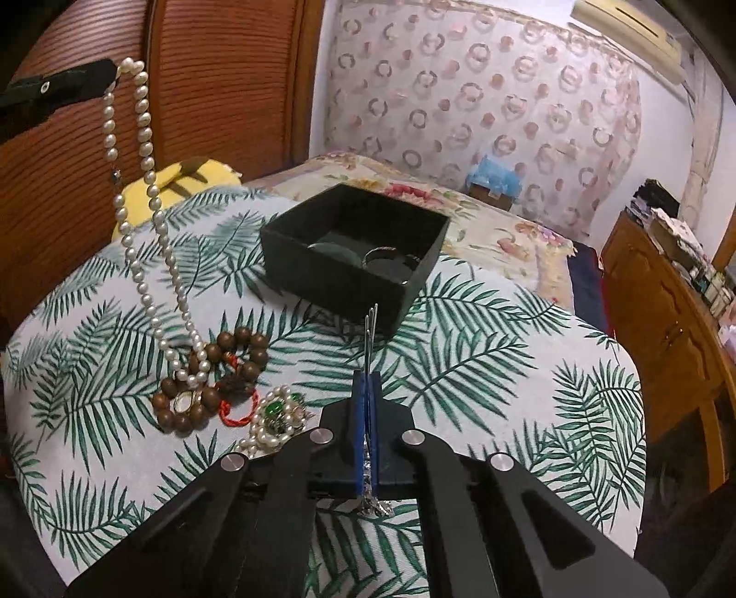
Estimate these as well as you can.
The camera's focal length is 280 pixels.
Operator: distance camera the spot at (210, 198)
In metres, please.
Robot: 0.373 metres from the camera.
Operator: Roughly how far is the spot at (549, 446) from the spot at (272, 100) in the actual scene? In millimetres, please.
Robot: I get 1396 millimetres.
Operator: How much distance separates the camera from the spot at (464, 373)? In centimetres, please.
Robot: The camera is 20.3 centimetres from the spot at (464, 373).
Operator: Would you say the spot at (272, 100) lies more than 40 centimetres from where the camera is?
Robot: yes
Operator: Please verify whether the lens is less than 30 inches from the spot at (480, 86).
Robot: no
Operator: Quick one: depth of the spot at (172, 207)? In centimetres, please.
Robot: The depth is 35.1 centimetres.
